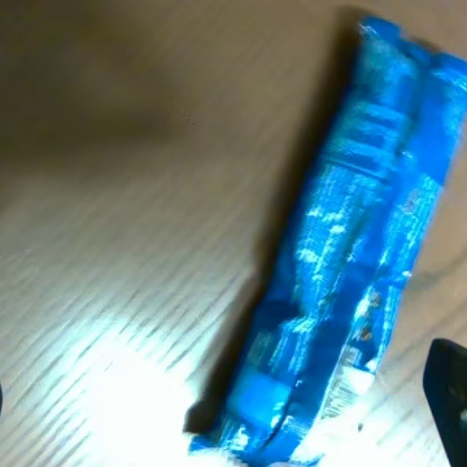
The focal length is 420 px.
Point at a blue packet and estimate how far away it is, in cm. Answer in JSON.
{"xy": [327, 309], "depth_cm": 16.5}
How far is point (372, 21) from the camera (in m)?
0.17
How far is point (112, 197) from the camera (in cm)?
15.8
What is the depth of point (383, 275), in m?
0.17
